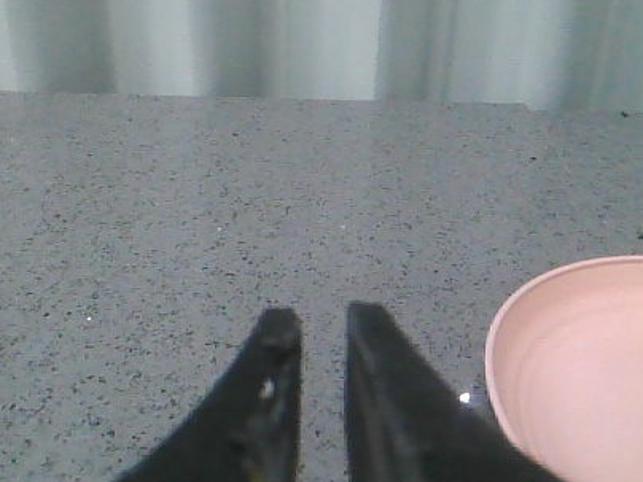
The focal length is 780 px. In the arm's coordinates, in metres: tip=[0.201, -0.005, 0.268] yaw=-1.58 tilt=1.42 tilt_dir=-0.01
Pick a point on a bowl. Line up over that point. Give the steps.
Bowl: at (599, 390)
Spot straight below the gripper: below the image
Offset right in the image ≈ 0.137 m
Offset up in the image ≈ 0.171 m
Image right, in the arm's axes = (cos(yaw), sin(yaw)) = (cos(-1.58), sin(-1.58)) = (-0.009, -1.000)
Image up, in the arm's axes = (-sin(yaw), cos(yaw)) = (1.000, -0.009)
Move = offset right * image right + offset up * image up = 0.137 * (-0.009, -1.000) + 0.171 * (1.000, -0.009) = (0.170, -0.139) m
Goal = tip + move = (0.201, -0.005) + (0.170, -0.139) = (0.371, -0.144) m
Length of the move = sqrt(0.170^2 + (-0.139)^2) = 0.220 m
Lined up before the move (within 0.02 m)? 0.220 >= 0.02, so no
